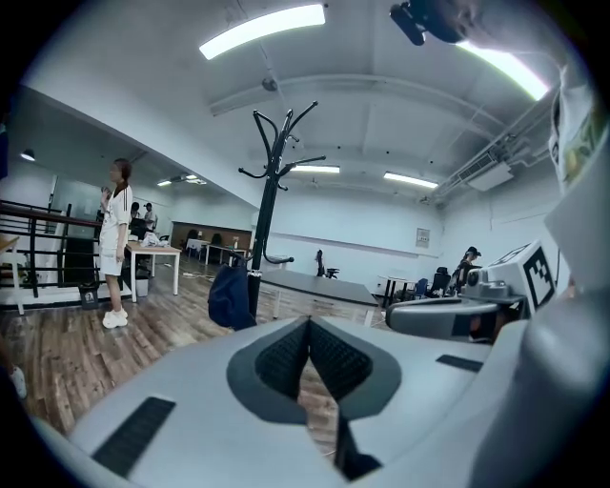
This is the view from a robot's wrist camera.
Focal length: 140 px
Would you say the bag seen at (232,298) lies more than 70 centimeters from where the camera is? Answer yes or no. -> No.
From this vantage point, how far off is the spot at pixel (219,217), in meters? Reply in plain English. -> The spot at pixel (219,217) is at a depth of 4.468 meters.
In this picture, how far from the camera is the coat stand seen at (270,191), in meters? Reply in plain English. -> The coat stand seen at (270,191) appears at a camera distance of 0.499 meters.
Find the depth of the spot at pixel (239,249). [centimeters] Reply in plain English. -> The spot at pixel (239,249) appears at a camera distance of 436.5 centimeters.
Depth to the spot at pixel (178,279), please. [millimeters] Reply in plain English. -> From the viewpoint of this photo, the spot at pixel (178,279) is 2397 millimeters away.
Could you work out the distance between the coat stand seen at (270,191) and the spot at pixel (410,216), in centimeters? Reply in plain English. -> As the crow flies, the coat stand seen at (270,191) to the spot at pixel (410,216) is 422.2 centimeters.
